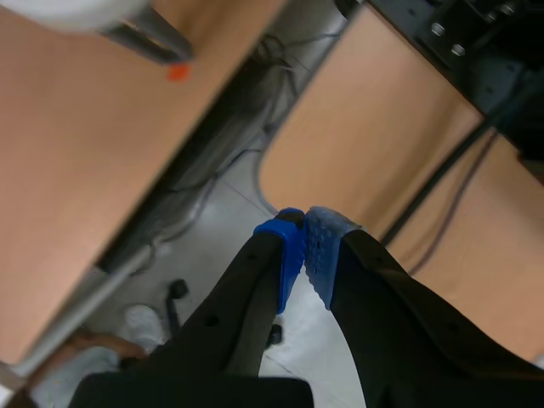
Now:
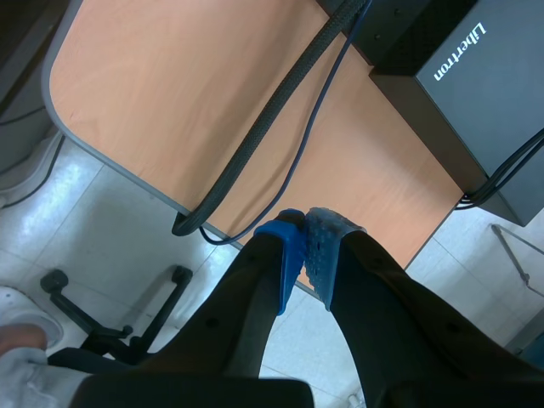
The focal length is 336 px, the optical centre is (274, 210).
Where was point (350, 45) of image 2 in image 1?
[499, 134]
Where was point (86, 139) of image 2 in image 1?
[276, 207]
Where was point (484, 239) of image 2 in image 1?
out of view
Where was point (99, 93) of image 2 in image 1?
[291, 174]
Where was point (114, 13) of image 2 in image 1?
[310, 119]
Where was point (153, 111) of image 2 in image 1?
[328, 188]
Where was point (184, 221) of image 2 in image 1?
hidden
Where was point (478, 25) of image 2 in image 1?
out of view
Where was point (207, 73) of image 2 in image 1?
[373, 159]
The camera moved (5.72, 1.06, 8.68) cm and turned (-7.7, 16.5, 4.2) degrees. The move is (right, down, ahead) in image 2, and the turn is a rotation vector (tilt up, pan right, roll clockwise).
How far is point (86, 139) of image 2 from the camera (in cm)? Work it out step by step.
In image 1: (276, 207)
Lens distortion: small
Without the rotation = (276, 207) rotated by (7.7, -16.5, -4.2) degrees = (174, 164)
Parallax in x = 174 - 86 = 88 px
Pixels from centre = 174 - 274 = -100 px
Depth = (focal length × move right - pixels from centre × move ahead) / parallax = (336 × 5.72 - (-100) × 8.68) / 88 = (1921.92 - (-868)) / 88 = 2789.92 / 88 = 31.7 cm
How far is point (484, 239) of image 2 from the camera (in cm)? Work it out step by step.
In image 1: out of view, so can't triangulate
Depth by eye ≈ 149.6 cm
